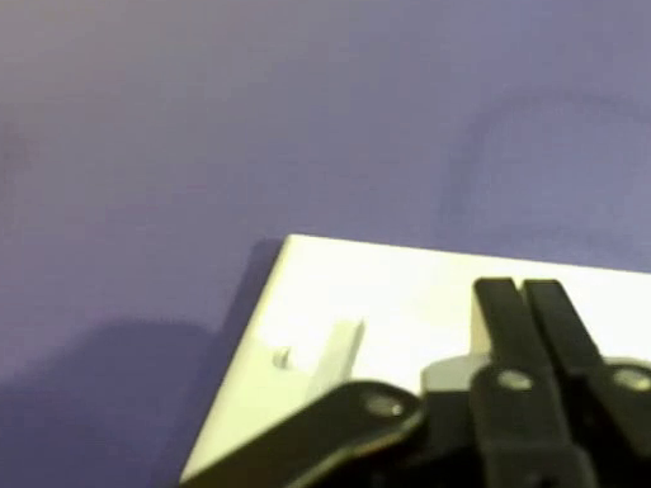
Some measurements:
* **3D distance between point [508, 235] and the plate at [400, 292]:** 0.034 m
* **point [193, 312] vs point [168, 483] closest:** point [168, 483]
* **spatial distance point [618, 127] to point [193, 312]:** 0.131 m
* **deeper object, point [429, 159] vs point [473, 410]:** point [429, 159]
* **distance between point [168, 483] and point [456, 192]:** 0.110 m
